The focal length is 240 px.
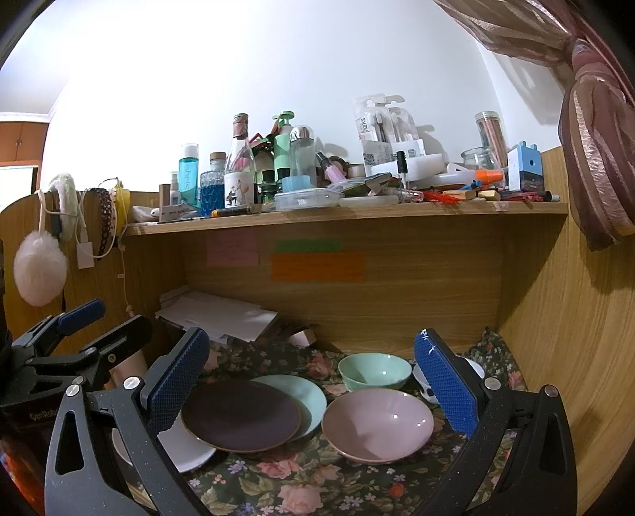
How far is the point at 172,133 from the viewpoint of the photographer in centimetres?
56.2

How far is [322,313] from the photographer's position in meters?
0.527

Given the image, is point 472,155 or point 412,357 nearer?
point 472,155

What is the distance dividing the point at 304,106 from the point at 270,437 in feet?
2.069

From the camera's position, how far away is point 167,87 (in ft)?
1.786

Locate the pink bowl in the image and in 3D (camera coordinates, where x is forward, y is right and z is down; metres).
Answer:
(377, 425), at (0.311, 0.104, 0.250)

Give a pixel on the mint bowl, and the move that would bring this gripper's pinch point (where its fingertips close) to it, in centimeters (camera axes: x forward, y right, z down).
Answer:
[375, 371], offset (33.9, 13.6, 19.0)

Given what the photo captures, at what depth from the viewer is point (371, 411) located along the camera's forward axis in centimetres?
33.1

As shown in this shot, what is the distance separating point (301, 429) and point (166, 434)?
0.737 feet

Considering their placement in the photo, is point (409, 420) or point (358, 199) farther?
point (409, 420)

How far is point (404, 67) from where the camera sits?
15.49 inches

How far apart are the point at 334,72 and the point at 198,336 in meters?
0.588

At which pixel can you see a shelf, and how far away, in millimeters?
[357,216], 267 millimeters

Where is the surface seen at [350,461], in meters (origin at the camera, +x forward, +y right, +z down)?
(0.249, 0.054, 0.267)

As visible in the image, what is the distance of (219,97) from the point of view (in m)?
0.512

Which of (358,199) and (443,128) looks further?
(443,128)

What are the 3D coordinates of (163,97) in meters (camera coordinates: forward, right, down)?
(0.553, -0.474, -0.535)

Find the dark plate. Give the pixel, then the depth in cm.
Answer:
[240, 417], 34.6 cm

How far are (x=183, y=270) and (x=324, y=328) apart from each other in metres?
0.386

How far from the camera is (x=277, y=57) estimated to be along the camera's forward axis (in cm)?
45.8

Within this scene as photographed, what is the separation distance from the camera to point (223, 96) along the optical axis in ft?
1.668
